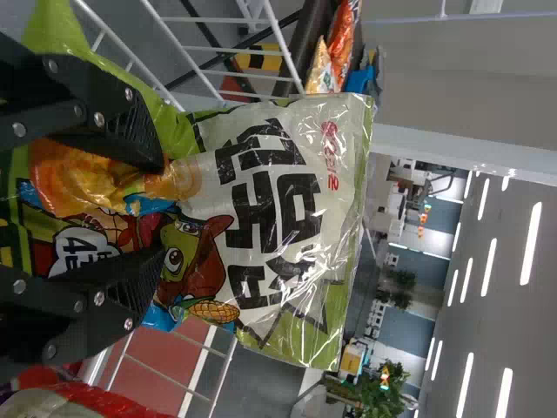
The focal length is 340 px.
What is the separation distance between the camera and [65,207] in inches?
4.93

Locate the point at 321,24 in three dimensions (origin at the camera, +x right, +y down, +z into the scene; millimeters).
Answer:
(104, -483, 901)

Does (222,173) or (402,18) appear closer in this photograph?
(222,173)

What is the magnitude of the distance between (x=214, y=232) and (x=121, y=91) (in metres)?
0.074

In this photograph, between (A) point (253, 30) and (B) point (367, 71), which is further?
(A) point (253, 30)

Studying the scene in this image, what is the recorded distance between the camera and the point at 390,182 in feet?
20.158

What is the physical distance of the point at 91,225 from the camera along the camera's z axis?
0.139m

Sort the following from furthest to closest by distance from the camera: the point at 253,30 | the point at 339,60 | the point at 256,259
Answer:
1. the point at 253,30
2. the point at 339,60
3. the point at 256,259

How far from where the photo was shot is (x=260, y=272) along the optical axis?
131 mm

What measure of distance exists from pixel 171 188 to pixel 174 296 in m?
0.046

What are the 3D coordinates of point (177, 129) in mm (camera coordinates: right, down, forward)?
(-44, -33, 145)

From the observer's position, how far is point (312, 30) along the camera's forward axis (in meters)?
0.878

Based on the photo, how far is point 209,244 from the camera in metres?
0.135

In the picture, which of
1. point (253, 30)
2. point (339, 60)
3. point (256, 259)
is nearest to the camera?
point (256, 259)

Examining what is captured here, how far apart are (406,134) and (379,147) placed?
18 millimetres

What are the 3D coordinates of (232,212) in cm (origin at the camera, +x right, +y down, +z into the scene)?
(-1.9, 0.2, 13.1)

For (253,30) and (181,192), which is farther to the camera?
(253,30)

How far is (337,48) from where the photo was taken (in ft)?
3.070

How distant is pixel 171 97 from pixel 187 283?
170 mm

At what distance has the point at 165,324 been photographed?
0.511 feet

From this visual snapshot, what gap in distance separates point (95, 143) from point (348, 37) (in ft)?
3.245

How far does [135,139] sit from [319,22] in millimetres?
890

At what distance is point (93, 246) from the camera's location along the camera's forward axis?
0.462 ft
